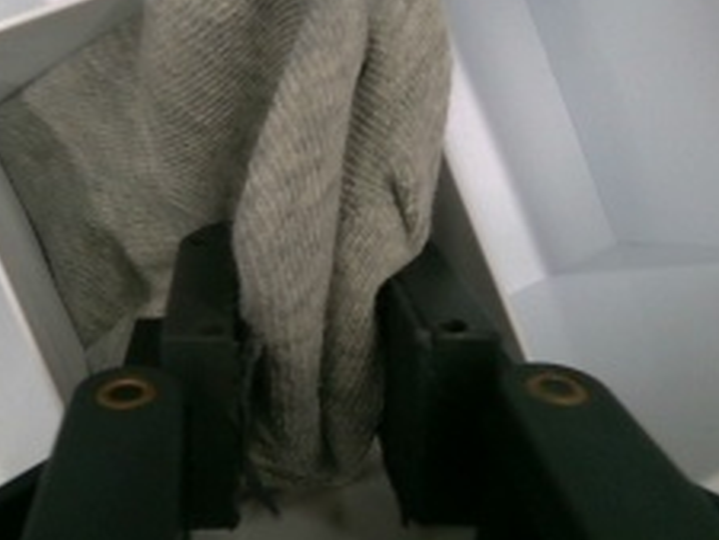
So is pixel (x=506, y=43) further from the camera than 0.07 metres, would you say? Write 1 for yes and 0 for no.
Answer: 1
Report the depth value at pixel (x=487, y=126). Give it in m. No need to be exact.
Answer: 0.16 metres
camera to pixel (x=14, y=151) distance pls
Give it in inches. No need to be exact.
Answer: 4 inches
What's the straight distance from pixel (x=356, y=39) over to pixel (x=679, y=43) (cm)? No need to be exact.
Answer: 9 centimetres
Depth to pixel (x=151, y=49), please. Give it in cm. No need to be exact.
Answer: 7 centimetres
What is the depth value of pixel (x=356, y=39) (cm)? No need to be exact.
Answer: 6 centimetres
